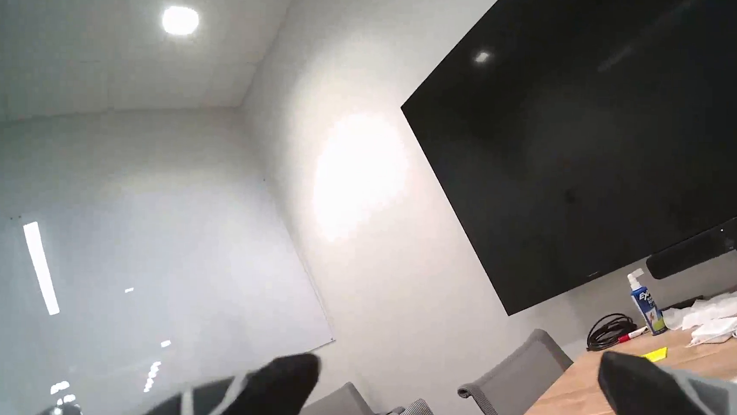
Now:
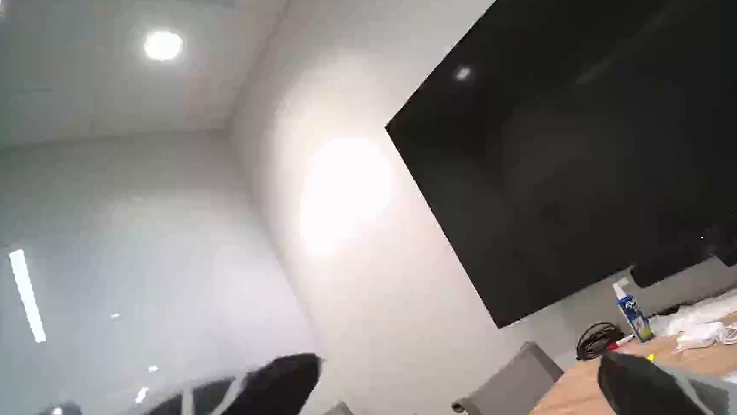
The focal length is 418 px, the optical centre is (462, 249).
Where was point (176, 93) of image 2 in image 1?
[192, 68]
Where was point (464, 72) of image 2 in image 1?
[482, 56]
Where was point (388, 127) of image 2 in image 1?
[404, 108]
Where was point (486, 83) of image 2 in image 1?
[504, 67]
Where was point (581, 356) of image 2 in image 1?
[591, 346]
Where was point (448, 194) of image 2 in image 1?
[462, 177]
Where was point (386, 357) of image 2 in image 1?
[395, 339]
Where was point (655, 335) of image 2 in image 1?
[668, 328]
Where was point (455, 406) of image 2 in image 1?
[461, 391]
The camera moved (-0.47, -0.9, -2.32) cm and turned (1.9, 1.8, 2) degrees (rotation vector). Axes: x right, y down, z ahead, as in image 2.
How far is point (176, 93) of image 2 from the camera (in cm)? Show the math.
Same point in image 1: (192, 68)
Lens distortion: too large to triangulate
Depth: about 230.6 cm
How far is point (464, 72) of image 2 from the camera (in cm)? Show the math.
Same point in image 1: (482, 56)
Lens distortion: small
With the camera's turn undone = (482, 56) rotated by (-1.9, -1.8, -2) degrees = (462, 72)
Shift in x = 462 - 464 = -2 px, too small to triangulate
Depth: about 143.8 cm
